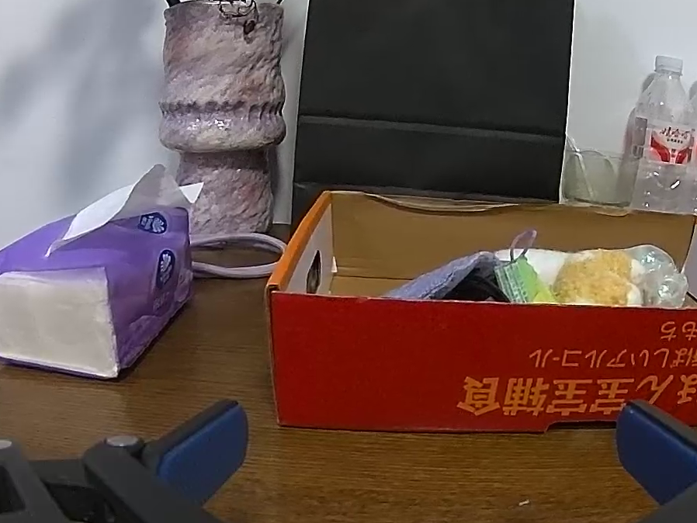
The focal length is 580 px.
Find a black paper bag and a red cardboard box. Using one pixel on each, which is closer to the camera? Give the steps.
Black paper bag: pixel (437, 67), depth ≈ 51.8 cm
Red cardboard box: pixel (560, 361), depth ≈ 26.0 cm
Compare the depths: 26.0 < 51.8
Closer to the camera: red cardboard box
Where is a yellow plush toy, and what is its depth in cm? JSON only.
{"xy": [591, 275], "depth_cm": 33.9}
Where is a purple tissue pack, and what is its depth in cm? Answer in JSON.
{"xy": [88, 286], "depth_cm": 26.5}
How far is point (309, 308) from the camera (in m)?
0.244
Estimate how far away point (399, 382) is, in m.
0.259
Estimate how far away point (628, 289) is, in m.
0.326
